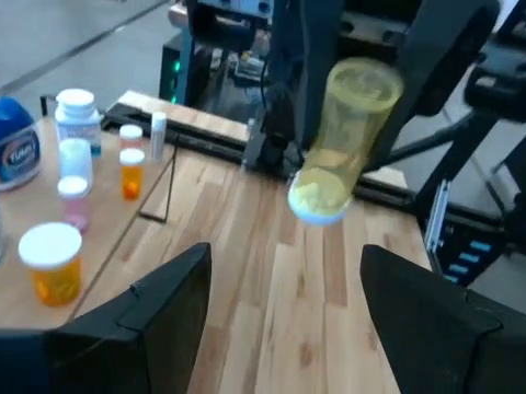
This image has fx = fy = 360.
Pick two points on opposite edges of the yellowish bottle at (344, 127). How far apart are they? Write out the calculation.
Actual size ≈ 7.2 cm
Endpoints: (301, 218), (376, 62)
Size in the image = sqrt((376 - 301)^2 + (218 - 62)^2) = 173 px
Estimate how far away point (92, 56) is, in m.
2.863
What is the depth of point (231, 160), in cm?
81.0
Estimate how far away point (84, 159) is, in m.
0.404
